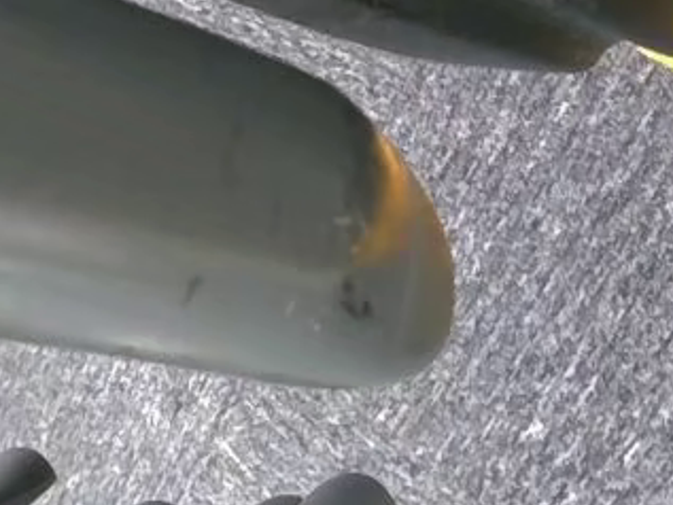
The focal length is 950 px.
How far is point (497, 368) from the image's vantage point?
1.754 feet

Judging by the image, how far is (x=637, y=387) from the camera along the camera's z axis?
19.59 inches

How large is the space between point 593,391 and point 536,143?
131mm

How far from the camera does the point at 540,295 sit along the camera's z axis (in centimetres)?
52.5

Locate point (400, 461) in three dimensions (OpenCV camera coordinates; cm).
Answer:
(3.5, 12.1, 56.3)

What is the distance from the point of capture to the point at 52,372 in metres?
0.731

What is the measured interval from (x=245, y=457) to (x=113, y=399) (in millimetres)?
128

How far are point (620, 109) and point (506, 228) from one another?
0.265 ft

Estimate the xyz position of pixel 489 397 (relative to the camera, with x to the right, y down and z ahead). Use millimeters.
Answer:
(80, 79, 537)

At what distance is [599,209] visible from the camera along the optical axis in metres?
0.512

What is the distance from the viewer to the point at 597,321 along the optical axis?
50.9 cm

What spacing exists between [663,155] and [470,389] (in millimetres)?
153

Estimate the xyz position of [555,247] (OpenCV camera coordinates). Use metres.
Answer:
(0.109, -0.002, 0.523)

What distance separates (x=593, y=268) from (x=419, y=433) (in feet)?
0.435

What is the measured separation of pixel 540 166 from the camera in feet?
1.737

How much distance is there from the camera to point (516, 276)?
1.746ft

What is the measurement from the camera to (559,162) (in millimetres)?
524
